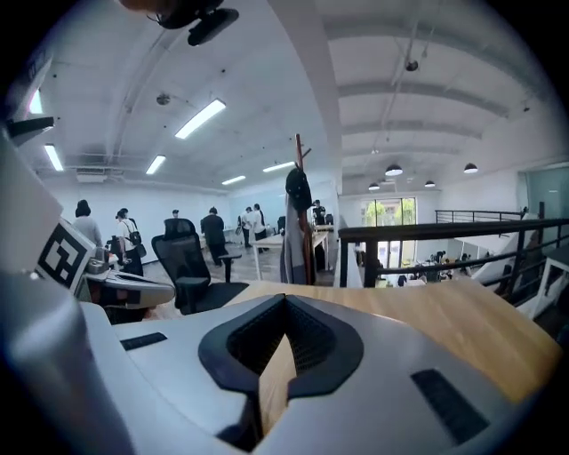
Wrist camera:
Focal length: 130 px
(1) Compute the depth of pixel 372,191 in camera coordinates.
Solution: 5.4 m.
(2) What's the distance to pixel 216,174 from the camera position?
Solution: 5.0 m.
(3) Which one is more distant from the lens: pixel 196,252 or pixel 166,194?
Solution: Pixel 166,194.
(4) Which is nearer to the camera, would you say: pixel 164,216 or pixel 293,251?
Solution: Pixel 293,251.
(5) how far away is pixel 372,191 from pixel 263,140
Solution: 5.1 m.
